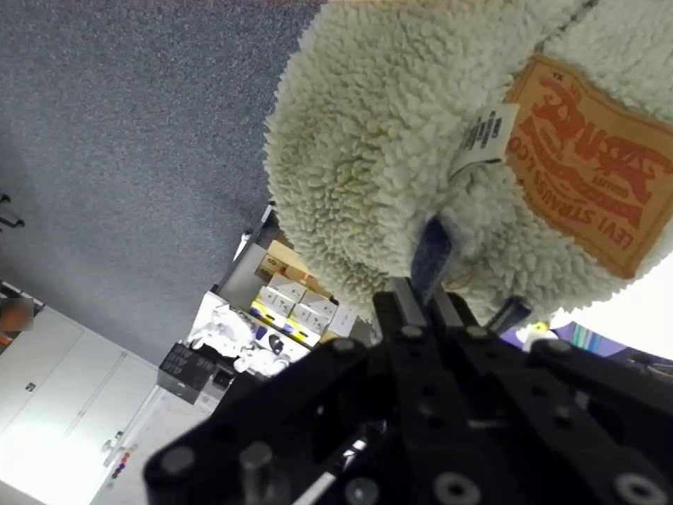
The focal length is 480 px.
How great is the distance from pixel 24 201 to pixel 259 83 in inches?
126.07

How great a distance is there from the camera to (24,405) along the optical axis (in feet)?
19.309

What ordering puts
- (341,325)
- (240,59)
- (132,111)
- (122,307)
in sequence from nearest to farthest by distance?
(240,59), (341,325), (132,111), (122,307)

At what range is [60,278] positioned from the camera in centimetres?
542.6

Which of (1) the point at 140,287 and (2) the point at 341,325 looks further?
(1) the point at 140,287

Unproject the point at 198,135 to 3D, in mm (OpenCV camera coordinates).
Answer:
(-750, -636, 2572)

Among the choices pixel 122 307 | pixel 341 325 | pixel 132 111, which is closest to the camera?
pixel 341 325

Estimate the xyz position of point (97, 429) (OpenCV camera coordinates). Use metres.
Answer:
(-3.062, 2.271, 6.058)

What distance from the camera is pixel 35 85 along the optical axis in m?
2.803

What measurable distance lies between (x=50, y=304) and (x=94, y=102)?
4.793 m

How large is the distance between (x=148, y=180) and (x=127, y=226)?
0.788 metres

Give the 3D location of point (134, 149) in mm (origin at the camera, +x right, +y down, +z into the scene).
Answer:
(-1239, -633, 2897)

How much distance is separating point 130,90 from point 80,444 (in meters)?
5.213

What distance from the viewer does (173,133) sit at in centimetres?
264.3

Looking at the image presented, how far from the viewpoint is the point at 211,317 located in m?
2.388

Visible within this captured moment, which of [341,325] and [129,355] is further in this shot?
[129,355]

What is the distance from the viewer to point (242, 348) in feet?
7.940

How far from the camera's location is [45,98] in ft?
9.399

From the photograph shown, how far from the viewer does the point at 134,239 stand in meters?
3.867

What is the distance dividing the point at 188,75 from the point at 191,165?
2.145 ft

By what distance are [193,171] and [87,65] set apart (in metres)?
0.767

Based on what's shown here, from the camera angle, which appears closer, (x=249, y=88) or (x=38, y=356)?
(x=249, y=88)

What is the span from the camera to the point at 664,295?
1171 millimetres
